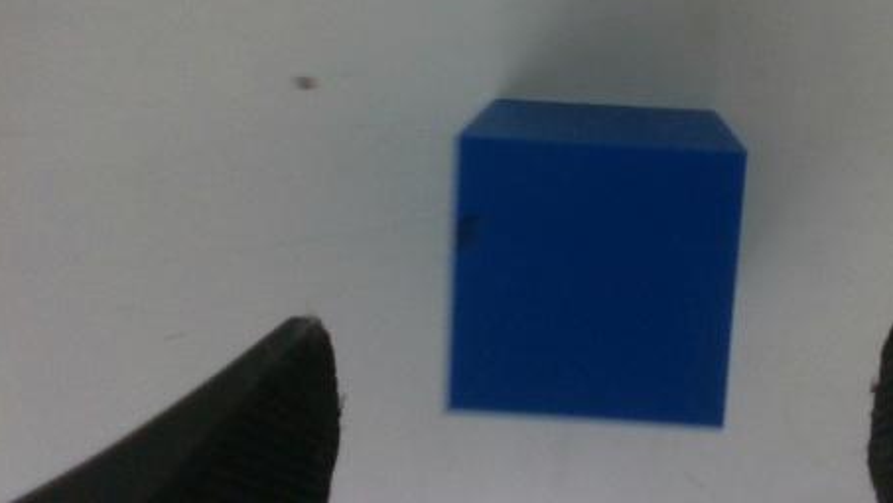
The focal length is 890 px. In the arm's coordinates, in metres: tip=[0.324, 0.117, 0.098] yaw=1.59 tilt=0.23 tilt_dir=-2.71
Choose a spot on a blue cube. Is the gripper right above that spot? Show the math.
Blue cube: pixel (598, 257)
Going straight down, the gripper lands at: (616, 301)
Offset right in the picture ≈ -0.003 m
Offset up in the picture ≈ 0.008 m
Picture right, in the arm's axes = (cos(yaw), sin(yaw)) = (cos(1.59), sin(1.59)) = (-0.019, 1.000)
Picture up, in the arm's axes = (-sin(yaw), cos(yaw)) = (-1.000, -0.019)
Move = offset right × picture right + offset up × picture up = -0.003 × (-0.019, 1.000) + 0.008 × (-1.000, -0.019) = (-0.008, -0.003) m
New position = tip + move = (0.324, 0.117) + (-0.008, -0.003) = (0.316, 0.114) m
Distance to move = √((-0.008)² + (-0.003)²) = 0.009 m
Lined up (within 0.02 m)? 0.009 < 0.02, so yes
